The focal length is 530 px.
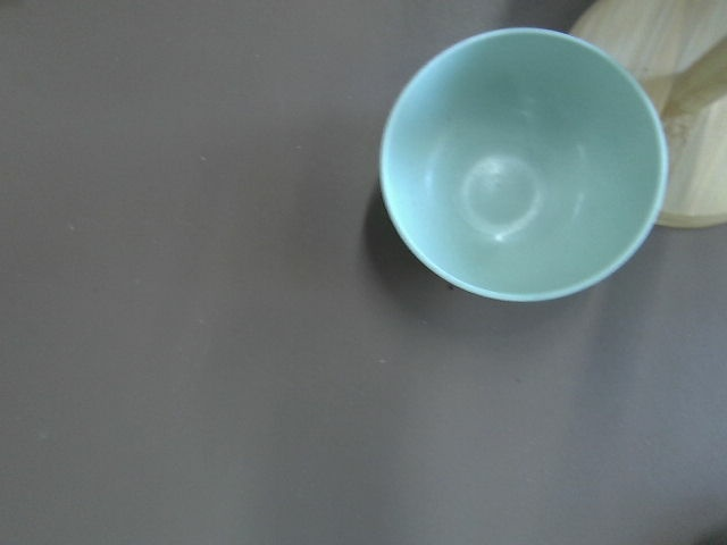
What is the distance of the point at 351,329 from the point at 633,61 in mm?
221

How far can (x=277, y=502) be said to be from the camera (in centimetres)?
30.2

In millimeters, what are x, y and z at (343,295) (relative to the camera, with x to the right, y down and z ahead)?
(-13, 15, 308)

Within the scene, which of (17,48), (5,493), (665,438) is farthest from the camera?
(17,48)

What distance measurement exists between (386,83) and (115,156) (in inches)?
6.80

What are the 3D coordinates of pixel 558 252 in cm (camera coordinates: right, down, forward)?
(10.2, -1.0, 27.8)

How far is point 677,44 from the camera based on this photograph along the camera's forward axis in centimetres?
29.4

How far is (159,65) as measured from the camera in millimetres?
327

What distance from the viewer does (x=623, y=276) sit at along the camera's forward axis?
0.298 meters

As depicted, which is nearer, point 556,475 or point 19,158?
point 556,475

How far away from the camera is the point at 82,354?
1.038 feet

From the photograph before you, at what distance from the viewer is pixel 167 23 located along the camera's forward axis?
329 millimetres

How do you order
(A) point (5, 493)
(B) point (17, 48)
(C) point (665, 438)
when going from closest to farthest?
1. (C) point (665, 438)
2. (A) point (5, 493)
3. (B) point (17, 48)

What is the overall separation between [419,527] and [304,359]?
114 mm

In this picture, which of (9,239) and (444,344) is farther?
(9,239)

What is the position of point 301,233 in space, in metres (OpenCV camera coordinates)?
(-0.038, -0.022, 0.313)

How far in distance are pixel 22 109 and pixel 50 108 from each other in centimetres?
1.9

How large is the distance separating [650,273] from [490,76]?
0.467 ft

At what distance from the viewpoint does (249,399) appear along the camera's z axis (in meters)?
0.307

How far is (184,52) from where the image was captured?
0.326 metres

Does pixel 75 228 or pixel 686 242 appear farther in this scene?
pixel 75 228

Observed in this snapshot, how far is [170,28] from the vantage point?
0.328m

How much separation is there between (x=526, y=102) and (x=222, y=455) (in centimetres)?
26.5
